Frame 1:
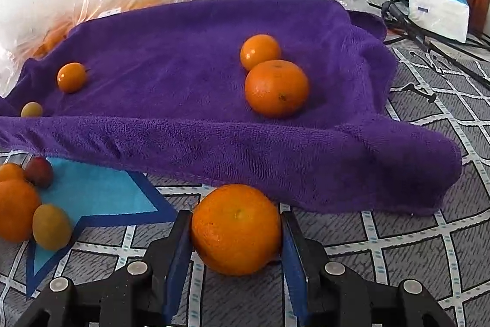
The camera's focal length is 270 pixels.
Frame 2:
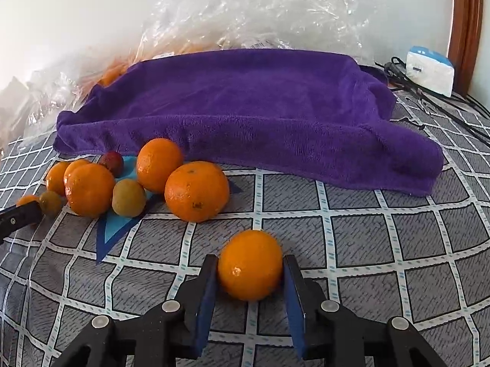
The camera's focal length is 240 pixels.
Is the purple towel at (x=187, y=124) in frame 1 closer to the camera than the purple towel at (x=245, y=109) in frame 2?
yes

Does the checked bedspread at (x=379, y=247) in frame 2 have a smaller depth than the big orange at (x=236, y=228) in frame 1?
no

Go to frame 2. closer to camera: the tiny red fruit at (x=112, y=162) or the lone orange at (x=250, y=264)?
the lone orange

